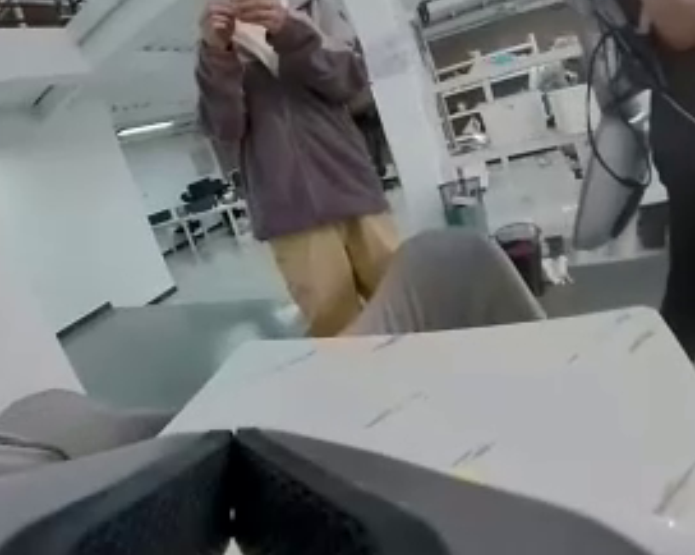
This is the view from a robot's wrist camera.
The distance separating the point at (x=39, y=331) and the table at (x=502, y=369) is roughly 4.1 feet.
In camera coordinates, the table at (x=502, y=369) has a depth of 1.7 feet.
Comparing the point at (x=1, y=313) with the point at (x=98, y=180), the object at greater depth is the point at (x=98, y=180).
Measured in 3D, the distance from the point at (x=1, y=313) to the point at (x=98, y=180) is 12.2 feet.
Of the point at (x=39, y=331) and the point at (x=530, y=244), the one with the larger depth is the point at (x=530, y=244).
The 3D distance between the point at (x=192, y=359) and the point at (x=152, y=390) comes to 1.2 feet.
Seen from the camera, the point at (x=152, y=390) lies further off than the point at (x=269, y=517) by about 6.8 feet.
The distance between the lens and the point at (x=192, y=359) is 8.1 feet.
